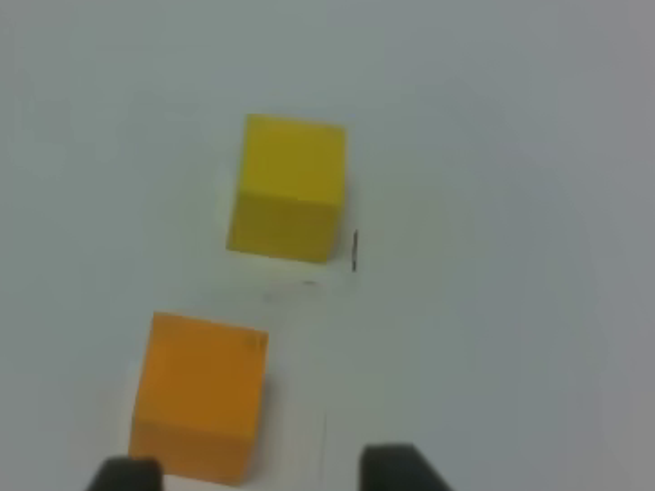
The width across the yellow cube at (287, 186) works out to 1.6 in.
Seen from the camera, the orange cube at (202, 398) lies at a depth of 13.9 in.
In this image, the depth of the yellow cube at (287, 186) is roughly 16.2 in.
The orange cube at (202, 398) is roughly 1.6 in across.
